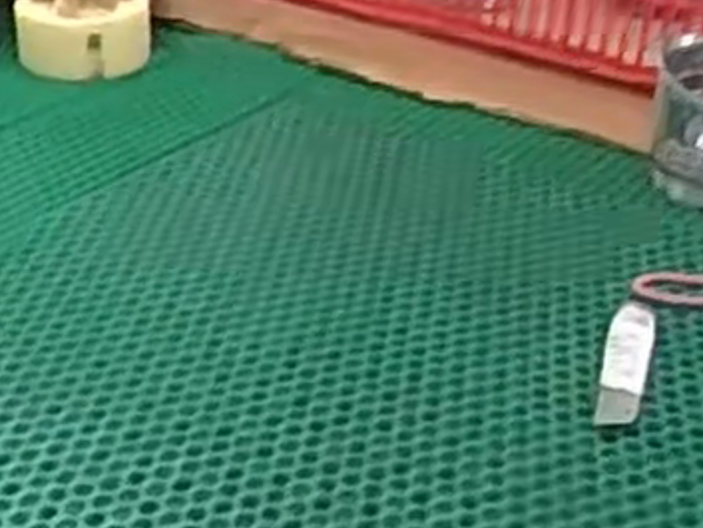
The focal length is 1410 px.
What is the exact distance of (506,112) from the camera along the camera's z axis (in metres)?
0.969

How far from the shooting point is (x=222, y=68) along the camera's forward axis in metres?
1.000

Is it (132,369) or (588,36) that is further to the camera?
(588,36)

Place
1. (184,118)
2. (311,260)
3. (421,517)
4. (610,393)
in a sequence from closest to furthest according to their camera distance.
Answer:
1. (421,517)
2. (610,393)
3. (311,260)
4. (184,118)

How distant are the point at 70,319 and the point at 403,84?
14.30 inches

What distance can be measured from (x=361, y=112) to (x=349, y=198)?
4.73 inches

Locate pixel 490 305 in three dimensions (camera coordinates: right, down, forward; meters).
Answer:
(0.073, 0.022, 0.750)

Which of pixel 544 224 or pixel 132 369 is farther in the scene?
pixel 544 224

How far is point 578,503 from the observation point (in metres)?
0.612

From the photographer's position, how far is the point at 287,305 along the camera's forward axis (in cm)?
74.4

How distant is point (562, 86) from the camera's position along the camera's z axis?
3.321 feet

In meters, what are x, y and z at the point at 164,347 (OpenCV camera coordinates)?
(-0.094, 0.042, 0.707)

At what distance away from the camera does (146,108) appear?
0.944 meters

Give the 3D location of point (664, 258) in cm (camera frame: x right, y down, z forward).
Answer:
(17.3, -0.4, 79.8)

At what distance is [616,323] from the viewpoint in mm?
733

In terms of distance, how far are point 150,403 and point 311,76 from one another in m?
0.393

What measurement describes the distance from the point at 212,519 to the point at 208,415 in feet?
0.245

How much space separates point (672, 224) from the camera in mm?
834

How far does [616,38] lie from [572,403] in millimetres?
399

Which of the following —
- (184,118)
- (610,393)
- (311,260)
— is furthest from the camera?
(184,118)

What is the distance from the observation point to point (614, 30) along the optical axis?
0.992m

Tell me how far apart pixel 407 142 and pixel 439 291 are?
0.184 metres
